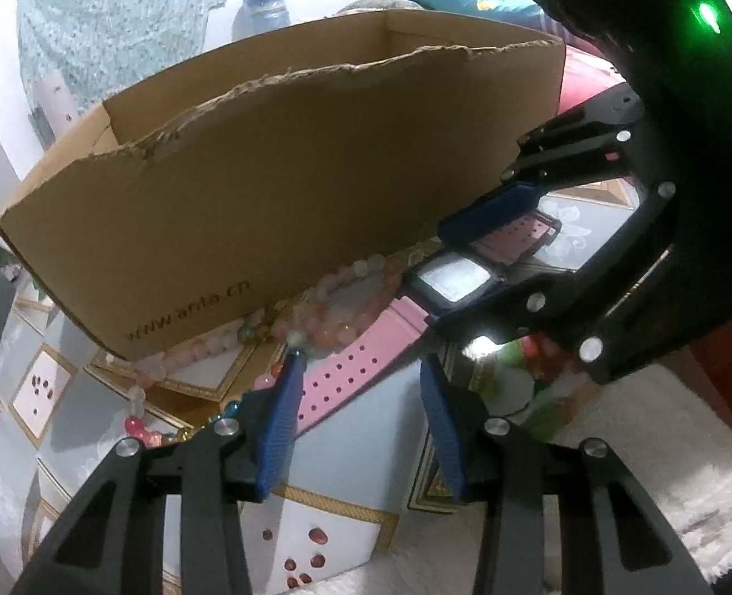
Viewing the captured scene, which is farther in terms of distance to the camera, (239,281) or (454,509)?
(239,281)

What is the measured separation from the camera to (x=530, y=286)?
0.349 ft

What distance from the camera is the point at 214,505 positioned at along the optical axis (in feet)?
0.174

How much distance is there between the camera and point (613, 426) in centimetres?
11.8

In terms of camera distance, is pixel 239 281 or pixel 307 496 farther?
pixel 239 281

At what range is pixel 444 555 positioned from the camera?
99 millimetres

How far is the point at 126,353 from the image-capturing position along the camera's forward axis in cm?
14.4

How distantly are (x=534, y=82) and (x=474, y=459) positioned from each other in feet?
0.568

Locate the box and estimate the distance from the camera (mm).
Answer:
(261, 191), 119 mm

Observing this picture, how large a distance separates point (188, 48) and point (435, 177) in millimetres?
2190

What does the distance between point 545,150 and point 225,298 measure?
0.552 ft

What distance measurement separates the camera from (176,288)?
131mm

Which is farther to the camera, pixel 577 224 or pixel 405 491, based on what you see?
pixel 577 224

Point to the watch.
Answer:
(453, 281)

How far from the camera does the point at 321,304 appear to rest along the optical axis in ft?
0.544

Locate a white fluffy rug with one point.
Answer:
[638,465]

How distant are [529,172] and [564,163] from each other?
18mm

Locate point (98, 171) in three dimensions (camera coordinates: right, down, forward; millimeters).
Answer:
(-89, -41, 81)

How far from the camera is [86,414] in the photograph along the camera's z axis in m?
0.137

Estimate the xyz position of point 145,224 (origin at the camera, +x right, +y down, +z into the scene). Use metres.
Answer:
(-0.081, -0.026, 0.104)
